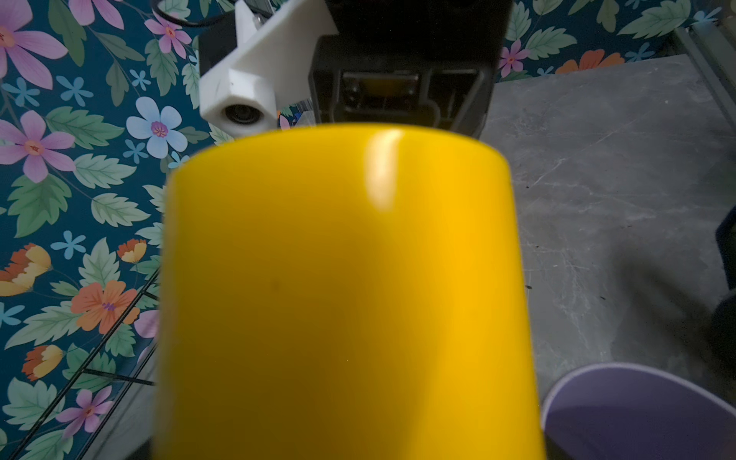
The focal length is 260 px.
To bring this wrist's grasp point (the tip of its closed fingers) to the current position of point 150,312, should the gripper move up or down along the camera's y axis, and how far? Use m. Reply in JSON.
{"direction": "down", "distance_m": 0.074}

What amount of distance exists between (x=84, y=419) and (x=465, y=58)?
0.594 m

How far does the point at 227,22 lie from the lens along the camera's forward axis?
0.132 m

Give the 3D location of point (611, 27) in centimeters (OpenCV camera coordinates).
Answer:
(43.7, -32.3, 43.4)

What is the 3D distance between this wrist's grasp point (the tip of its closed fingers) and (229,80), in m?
0.134

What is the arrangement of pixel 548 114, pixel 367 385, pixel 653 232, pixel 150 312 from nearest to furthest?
1. pixel 367 385
2. pixel 653 232
3. pixel 548 114
4. pixel 150 312

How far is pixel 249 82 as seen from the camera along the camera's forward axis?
0.410 feet

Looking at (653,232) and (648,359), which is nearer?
(648,359)

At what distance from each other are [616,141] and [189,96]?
67.1cm

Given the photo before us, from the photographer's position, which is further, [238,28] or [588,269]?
[588,269]

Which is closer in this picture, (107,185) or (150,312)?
(107,185)

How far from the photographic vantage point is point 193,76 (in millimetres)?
474

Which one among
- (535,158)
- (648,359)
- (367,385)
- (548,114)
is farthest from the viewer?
(548,114)

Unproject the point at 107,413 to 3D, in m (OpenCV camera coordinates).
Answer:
(-0.371, 0.255, 0.388)

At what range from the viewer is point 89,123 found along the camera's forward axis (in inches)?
14.07

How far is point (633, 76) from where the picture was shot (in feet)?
1.272

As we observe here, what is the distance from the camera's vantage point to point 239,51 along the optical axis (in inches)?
4.73

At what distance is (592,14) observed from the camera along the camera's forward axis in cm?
42.9

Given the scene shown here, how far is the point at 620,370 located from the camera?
12.7 centimetres

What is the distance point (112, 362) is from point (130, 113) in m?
0.360

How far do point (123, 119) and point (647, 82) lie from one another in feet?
2.550

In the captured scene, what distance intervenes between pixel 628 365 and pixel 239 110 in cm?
22.9

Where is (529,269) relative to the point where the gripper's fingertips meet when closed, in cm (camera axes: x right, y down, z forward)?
(19.8, -1.3, 19.3)

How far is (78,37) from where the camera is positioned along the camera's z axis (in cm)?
34.1

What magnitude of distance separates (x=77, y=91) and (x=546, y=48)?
2.490 feet

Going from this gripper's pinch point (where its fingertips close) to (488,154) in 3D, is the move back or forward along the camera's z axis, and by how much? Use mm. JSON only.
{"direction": "back", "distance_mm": 38}

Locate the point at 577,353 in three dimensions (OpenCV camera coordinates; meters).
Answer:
(0.205, 0.103, 0.234)
